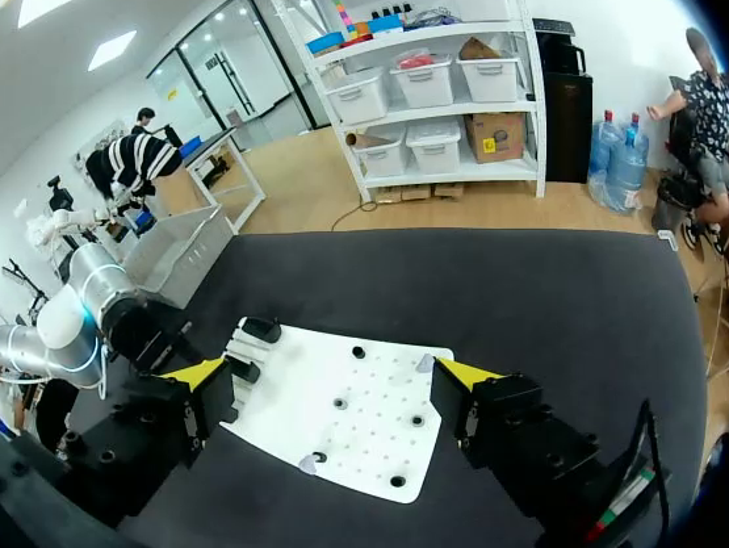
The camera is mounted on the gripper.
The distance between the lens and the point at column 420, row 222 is 5.1 ft.
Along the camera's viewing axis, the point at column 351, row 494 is 0.7 ft out.
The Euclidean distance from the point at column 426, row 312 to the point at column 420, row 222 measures 4.3 ft.
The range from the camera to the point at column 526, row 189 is 4.7 ft.
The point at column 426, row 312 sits 1.0 ft from the camera.
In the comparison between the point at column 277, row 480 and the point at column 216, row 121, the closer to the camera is the point at column 277, row 480.
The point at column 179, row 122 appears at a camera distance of 10.7 ft.
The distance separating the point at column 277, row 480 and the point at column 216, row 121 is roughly 14.8 ft.
